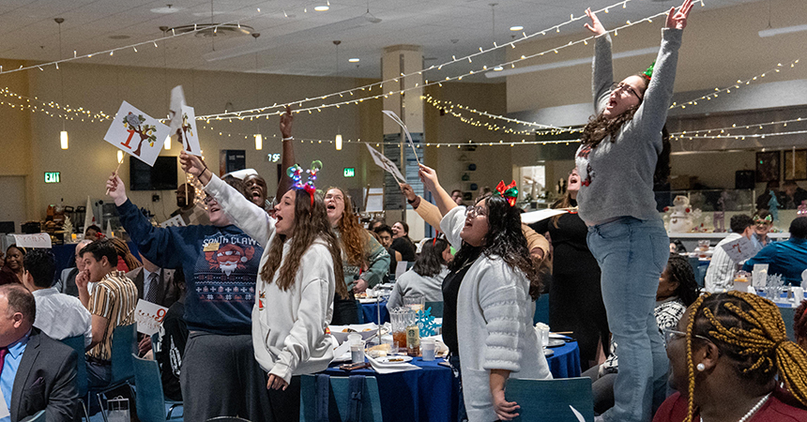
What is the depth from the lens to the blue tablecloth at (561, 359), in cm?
397.9
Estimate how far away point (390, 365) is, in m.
3.596
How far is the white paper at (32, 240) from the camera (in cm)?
692.2
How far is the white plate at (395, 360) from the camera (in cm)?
374.0
